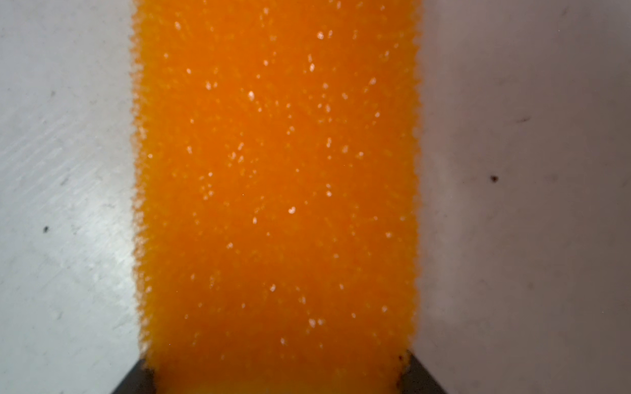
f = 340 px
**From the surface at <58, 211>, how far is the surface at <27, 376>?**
1.8 inches

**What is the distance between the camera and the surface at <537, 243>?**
4.3 inches

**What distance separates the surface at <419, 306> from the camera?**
4.3 inches

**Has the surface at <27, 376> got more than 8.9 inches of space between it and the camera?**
nope

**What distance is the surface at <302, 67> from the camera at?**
3.5 inches

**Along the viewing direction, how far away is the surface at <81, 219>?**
3.7 inches

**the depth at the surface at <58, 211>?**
3.6 inches

